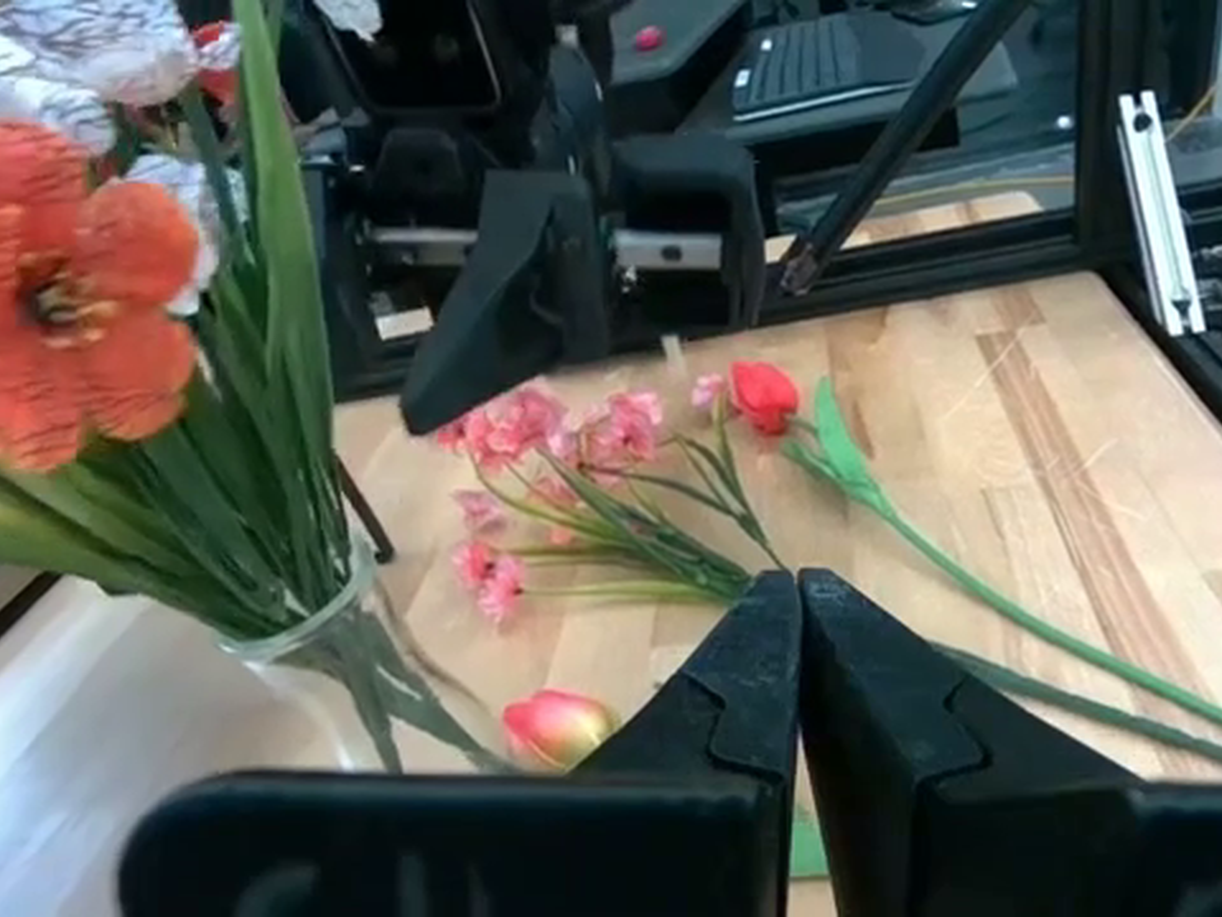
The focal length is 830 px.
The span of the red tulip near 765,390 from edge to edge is 3.9 centimeters.
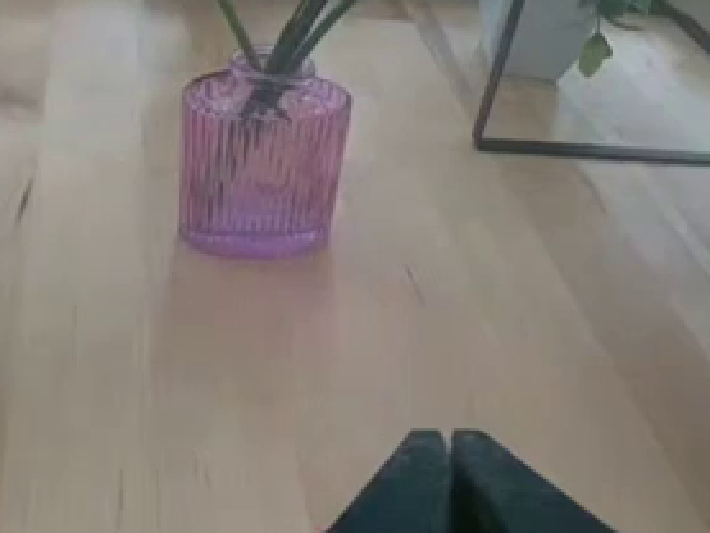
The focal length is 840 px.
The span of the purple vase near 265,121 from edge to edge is 5.8 centimeters.
